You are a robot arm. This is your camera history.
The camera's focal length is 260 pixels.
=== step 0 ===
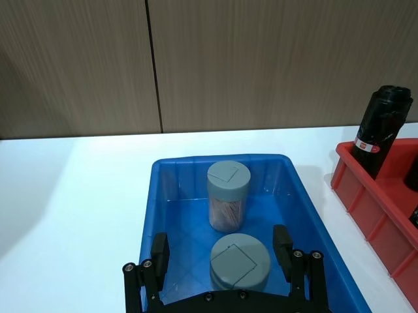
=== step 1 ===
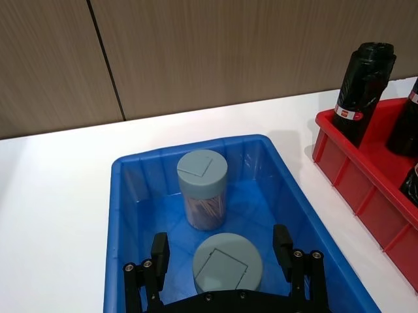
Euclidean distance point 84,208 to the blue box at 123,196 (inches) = 4.1
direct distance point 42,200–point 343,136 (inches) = 15.2
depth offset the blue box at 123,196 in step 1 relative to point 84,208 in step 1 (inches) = -2.8
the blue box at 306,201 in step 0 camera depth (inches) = 10.8
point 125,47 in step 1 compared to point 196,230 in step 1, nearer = point 196,230 in step 1
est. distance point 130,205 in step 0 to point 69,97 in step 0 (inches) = 9.5
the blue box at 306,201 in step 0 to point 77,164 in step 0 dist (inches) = 14.4
